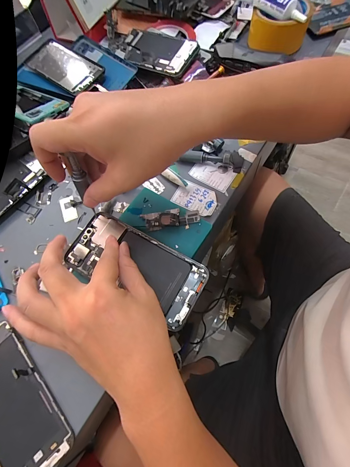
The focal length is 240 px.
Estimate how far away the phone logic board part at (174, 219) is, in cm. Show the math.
Edges: (144, 222), (200, 215)
Physical size parallel to the image plane ≈ 6.9 cm
Apparent size = √((200 - 144)² + (222 - 215)²) = 56 px
Depth = focal length · physical size / apparent size = 240 · 6.9 / 56 = 29.6 cm
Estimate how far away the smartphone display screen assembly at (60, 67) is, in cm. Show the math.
Edges: (37, 50), (93, 83)
Physical size parallel to the image plane ≈ 11.8 cm
Apparent size = √((93 - 37)² + (83 - 50)²) = 65 px
Depth = focal length · physical size / apparent size = 240 · 11.8 / 65 = 43.6 cm
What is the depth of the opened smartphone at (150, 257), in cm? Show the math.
Edges: (76, 237), (195, 305)
Physical size parallel to the image plane ≈ 15.7 cm
Apparent size = √((195 - 76)² + (305 - 237)²) = 137 px
Depth = focal length · physical size / apparent size = 240 · 15.7 / 137 = 27.5 cm
